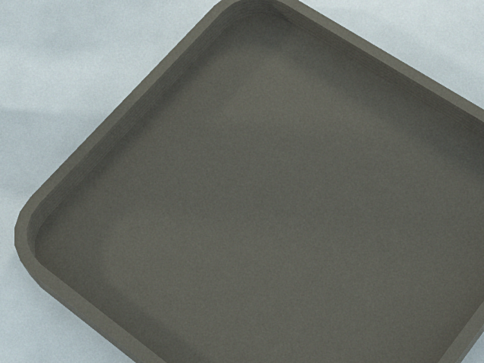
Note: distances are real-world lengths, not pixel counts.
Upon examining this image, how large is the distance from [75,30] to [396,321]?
0.280 metres

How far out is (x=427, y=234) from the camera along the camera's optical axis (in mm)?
596

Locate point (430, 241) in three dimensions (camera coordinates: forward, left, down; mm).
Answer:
(593, -105, 33)

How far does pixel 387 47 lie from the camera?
2.162ft

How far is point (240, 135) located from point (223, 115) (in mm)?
18

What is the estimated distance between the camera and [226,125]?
63.9 cm

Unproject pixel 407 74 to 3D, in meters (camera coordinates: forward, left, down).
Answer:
(0.624, -0.097, -0.063)

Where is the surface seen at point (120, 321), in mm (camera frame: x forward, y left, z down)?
(587, 67, 77)

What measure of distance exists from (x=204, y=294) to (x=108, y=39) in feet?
0.618

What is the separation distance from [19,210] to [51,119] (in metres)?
0.064

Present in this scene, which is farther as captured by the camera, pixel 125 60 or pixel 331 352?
pixel 125 60

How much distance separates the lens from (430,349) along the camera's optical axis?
0.565 meters

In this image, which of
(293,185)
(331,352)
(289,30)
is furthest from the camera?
(289,30)

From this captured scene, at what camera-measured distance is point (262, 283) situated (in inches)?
23.23

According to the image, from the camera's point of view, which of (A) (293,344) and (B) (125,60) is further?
(B) (125,60)

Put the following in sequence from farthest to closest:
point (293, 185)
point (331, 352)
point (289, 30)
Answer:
1. point (289, 30)
2. point (293, 185)
3. point (331, 352)

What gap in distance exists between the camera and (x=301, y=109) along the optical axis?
64.0 cm

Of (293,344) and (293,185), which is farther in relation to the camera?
(293,185)

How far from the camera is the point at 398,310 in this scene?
0.576 meters

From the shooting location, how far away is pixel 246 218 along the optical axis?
2.000 feet

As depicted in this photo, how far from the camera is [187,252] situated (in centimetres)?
60.3

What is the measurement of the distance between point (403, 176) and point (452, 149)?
3.4 cm

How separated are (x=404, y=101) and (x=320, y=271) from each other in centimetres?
12.0
